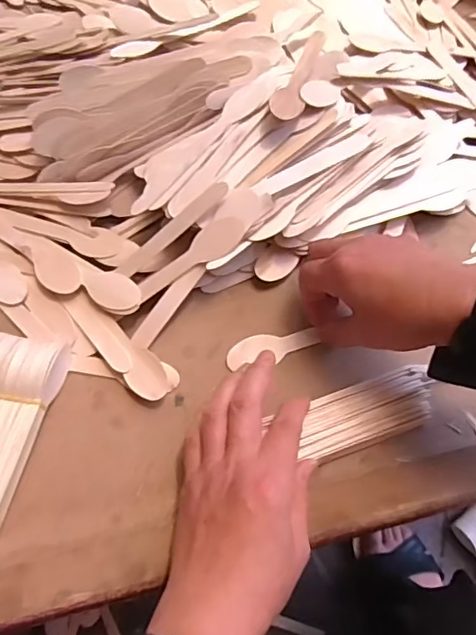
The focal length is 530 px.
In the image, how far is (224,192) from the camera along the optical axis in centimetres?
41.5

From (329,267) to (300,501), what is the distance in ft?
0.502

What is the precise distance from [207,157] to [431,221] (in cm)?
21.0

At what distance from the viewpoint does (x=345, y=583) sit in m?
0.736

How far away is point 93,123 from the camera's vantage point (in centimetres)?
45.9

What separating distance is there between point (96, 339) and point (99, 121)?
7.53 inches

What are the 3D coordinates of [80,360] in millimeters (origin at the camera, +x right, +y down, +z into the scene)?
(-121, 34, 409)

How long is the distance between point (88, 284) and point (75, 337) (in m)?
0.043

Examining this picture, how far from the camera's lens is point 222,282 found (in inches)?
17.32

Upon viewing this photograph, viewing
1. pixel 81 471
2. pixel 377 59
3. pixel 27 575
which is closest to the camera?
pixel 27 575

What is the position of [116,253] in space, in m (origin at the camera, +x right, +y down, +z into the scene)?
(-0.098, -0.052, 0.433)

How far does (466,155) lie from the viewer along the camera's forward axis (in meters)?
0.495

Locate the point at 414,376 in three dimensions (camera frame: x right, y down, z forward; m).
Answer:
(0.134, 0.045, 0.393)

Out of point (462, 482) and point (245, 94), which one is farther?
point (245, 94)

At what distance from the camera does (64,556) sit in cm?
33.2

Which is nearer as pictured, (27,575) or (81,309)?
(27,575)

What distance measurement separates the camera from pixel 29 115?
0.460m

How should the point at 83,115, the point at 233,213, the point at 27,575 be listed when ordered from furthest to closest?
the point at 83,115 → the point at 233,213 → the point at 27,575

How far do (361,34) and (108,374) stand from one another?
420mm

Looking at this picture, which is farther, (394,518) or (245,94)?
(245,94)

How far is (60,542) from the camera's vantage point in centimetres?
35.1

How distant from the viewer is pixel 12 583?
32.6 centimetres

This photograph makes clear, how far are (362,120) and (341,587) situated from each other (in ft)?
2.049
